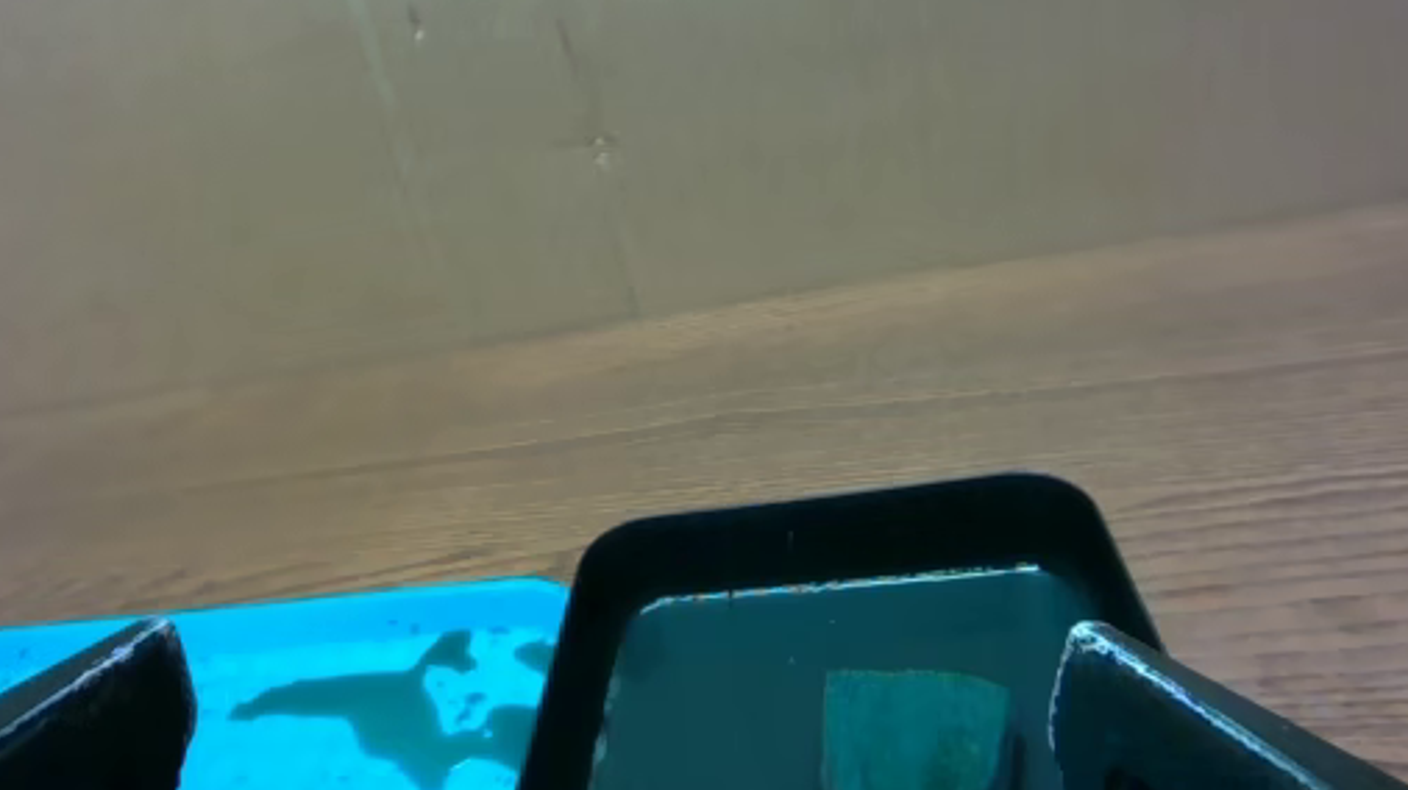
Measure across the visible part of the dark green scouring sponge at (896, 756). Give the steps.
Physical size ≈ 5.1 cm
Endpoints: (825, 756), (1014, 756)
Apparent size = 1014 - 825 = 189 px
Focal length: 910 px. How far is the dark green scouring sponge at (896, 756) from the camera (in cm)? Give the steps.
Depth = focal length * physical size / apparent size = 910 * 5.1 / 189 = 24.6 cm
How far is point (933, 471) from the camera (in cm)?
41.6
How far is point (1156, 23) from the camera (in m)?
0.524
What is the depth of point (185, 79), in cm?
65.9
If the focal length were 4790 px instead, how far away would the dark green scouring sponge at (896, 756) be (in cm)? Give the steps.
Depth = focal length * physical size / apparent size = 4790 * 5.1 / 189 = 129.3 cm
